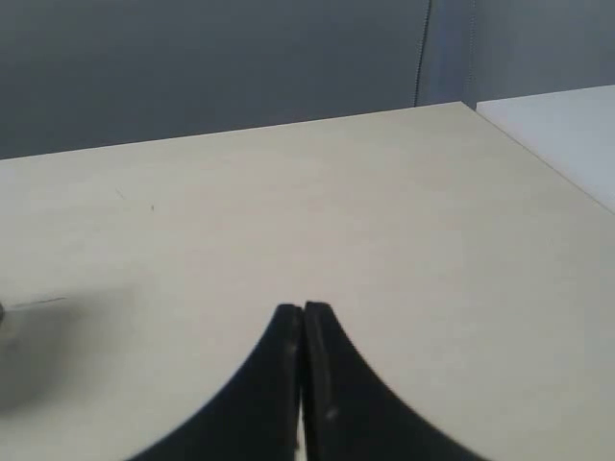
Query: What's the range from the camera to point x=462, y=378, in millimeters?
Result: Roughly 313 mm.
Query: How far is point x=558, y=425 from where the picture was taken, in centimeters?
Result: Point x=558, y=425 sits about 28.3 cm away.
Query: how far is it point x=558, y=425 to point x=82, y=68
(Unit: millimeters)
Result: Straight line: 800 mm.
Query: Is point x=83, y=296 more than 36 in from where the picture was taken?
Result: No
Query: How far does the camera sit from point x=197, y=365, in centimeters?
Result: Roughly 33.2 cm from the viewpoint.
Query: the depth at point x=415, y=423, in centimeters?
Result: 6.9 cm.
